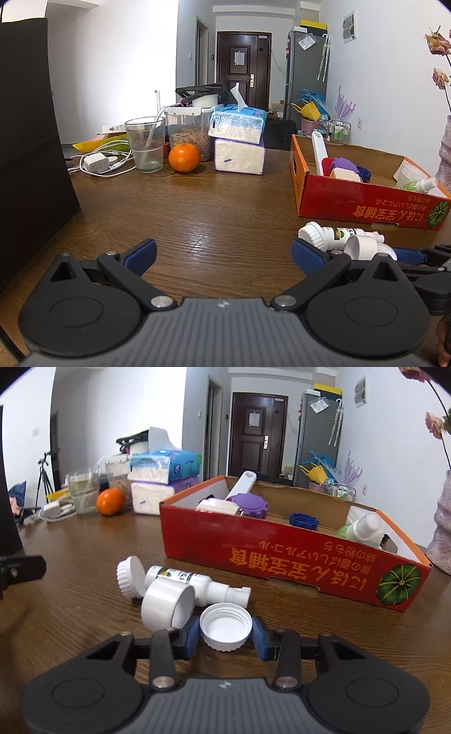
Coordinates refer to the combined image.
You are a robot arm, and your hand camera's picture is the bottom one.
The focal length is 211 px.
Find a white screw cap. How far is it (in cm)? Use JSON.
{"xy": [225, 625], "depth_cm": 14.5}
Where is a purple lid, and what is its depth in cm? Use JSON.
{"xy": [250, 505], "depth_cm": 25.8}
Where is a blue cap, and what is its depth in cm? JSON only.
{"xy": [304, 520], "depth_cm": 36.8}
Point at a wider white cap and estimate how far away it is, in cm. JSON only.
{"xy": [168, 605], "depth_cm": 13.5}
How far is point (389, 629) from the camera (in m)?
0.170
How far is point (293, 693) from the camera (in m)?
0.050
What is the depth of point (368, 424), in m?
1.182
